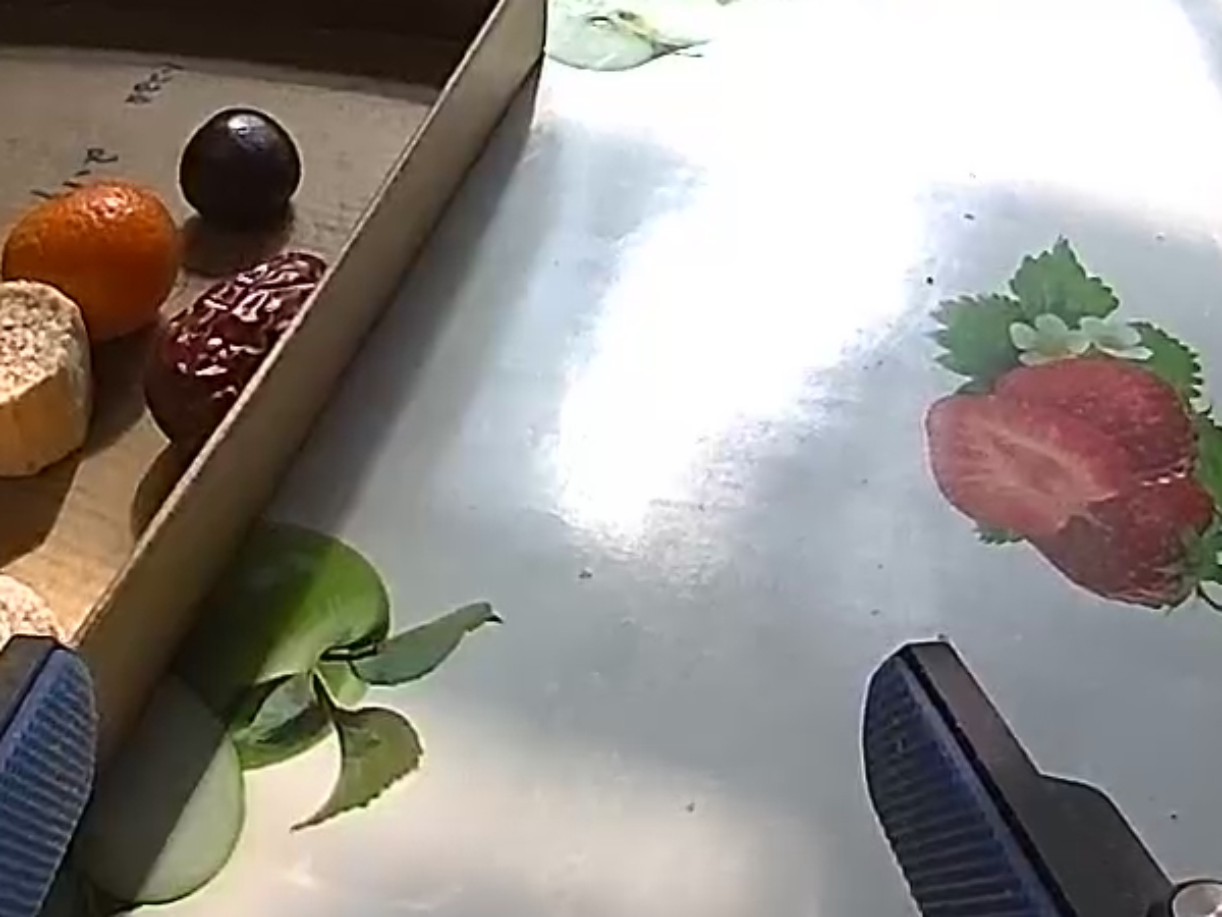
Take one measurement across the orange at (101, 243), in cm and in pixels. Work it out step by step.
True size ~ 2.5 cm
Edges: (65, 297), (140, 188)
Size in pixels = sqrt((140 - 65)**2 + (297 - 188)**2) = 132 px
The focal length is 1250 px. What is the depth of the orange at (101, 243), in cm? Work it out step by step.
Distance from the camera = focal length * true size / size in pixels = 1250 * 2.5 / 132 = 23.7 cm
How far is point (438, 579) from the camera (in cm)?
20.0
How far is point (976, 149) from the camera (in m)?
0.28
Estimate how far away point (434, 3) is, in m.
0.33
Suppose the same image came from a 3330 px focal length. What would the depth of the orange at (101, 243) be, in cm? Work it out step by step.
Distance from the camera = focal length * true size / size in pixels = 3330 * 2.5 / 132 = 63.1 cm
